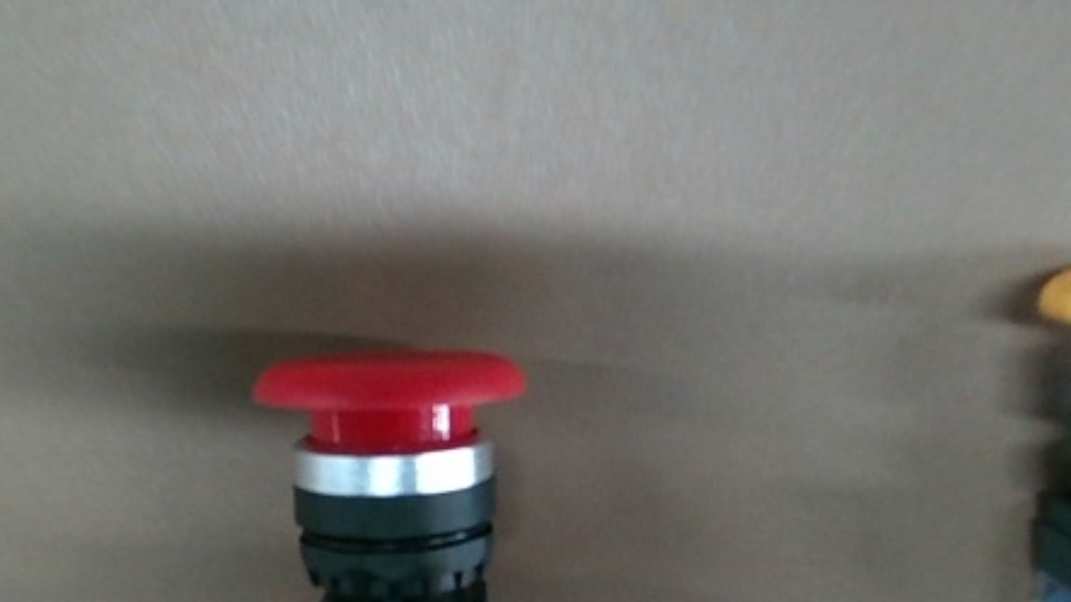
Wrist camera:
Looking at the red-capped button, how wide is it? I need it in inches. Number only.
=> 0.5
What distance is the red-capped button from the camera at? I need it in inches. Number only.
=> 4.9
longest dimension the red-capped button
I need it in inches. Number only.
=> 1.3
